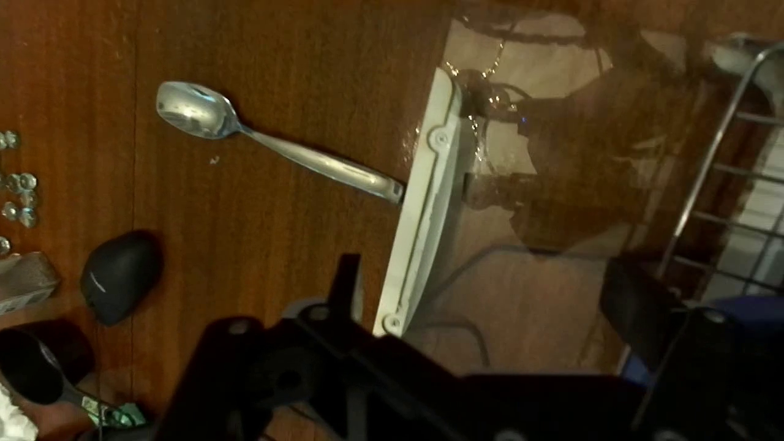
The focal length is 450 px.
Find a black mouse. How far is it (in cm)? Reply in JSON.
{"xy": [124, 267], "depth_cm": 39.1}
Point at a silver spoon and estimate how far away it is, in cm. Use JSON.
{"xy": [194, 108], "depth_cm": 33.2}
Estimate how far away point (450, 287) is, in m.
0.307
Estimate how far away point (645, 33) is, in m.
0.240
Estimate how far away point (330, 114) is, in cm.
31.8
